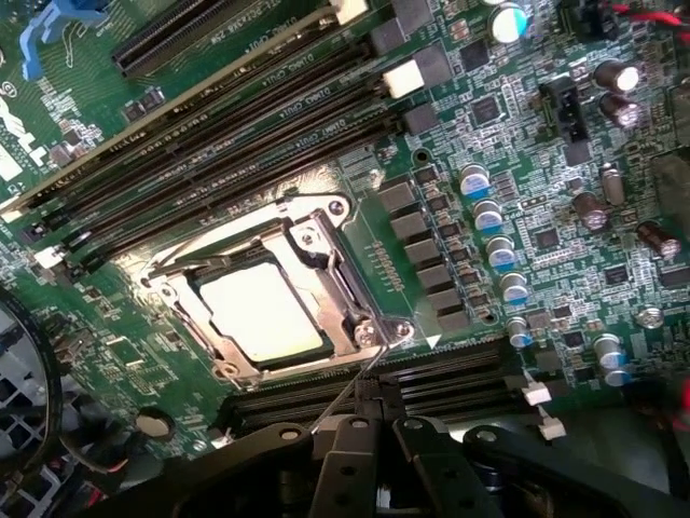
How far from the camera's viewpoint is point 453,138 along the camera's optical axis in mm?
124

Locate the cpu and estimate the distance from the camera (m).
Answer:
(263,313), 0.165 m

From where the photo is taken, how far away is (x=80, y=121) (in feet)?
0.478

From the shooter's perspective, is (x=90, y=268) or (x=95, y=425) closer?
(x=90, y=268)

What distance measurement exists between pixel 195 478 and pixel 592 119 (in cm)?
12.9

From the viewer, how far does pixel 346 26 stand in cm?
11.2

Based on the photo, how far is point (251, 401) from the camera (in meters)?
0.204

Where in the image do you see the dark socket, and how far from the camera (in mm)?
[323,243], 147 mm

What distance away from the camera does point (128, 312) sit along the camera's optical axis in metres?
0.194

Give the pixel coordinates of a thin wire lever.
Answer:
[349, 391]

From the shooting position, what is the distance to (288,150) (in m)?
0.135

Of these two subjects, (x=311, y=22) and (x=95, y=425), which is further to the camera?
(x=95, y=425)

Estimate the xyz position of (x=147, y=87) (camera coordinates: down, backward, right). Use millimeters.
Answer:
(-56, -134, -63)

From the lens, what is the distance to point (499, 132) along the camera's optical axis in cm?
12.0

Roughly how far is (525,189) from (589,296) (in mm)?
46

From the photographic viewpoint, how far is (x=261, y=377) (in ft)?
0.636

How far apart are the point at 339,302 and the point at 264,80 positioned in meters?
0.078

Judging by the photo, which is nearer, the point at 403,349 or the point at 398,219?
the point at 398,219

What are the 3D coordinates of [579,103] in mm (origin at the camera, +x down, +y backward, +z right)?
(-39, -103, 57)

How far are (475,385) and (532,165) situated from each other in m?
0.090
